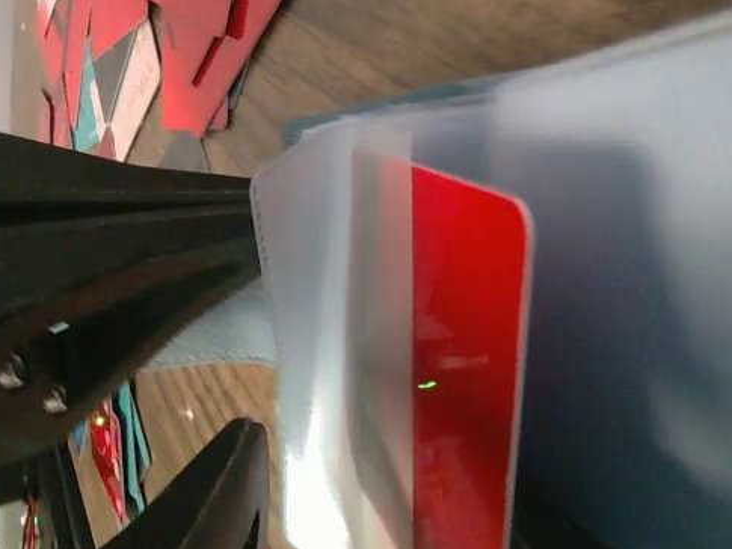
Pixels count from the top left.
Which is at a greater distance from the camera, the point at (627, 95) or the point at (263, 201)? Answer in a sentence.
My answer is the point at (263, 201).

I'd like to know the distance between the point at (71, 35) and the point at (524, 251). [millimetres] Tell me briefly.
About 329 millimeters.

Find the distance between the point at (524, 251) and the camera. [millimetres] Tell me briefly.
Roughly 66 millimeters from the viewpoint.

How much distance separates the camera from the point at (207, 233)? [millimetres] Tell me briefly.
Looks like 115 millimeters.

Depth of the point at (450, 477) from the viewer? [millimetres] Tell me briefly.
Looks like 76 millimeters.

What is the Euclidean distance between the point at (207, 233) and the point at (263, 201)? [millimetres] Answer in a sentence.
My estimate is 13 millimeters.

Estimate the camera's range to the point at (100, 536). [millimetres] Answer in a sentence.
The camera is 340 millimeters from the point at (100, 536).

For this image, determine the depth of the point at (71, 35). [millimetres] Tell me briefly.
Around 309 millimeters.

